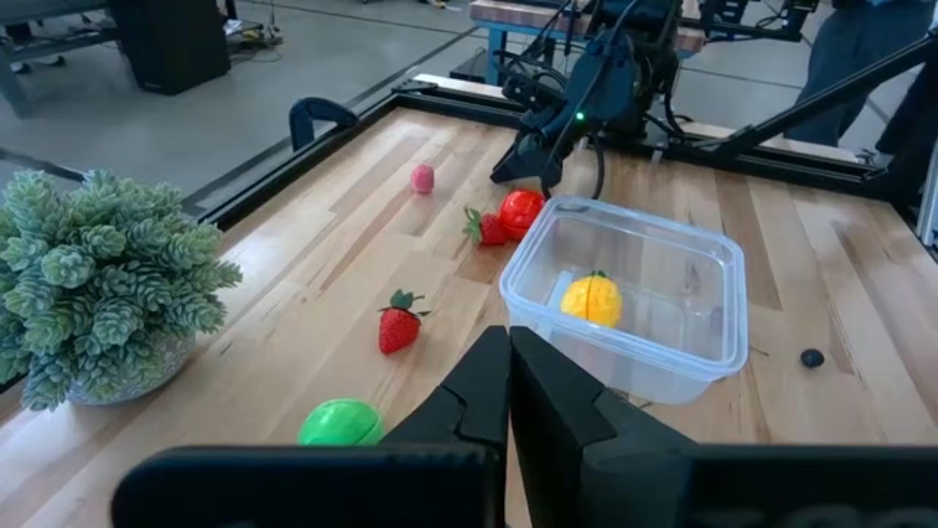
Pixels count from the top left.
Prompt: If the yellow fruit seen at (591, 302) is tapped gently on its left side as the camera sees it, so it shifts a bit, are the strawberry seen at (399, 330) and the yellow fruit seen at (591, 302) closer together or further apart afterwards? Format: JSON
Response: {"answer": "further apart"}

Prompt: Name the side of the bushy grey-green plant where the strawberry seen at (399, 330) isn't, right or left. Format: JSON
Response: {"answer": "left"}

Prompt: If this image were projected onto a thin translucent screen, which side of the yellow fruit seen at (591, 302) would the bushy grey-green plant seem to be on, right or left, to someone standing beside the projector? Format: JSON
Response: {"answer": "left"}

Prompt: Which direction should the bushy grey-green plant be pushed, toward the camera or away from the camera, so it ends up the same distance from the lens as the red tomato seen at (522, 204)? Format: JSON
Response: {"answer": "away from the camera"}

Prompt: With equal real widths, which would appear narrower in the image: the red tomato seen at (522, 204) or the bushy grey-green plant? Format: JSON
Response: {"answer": "the red tomato"}

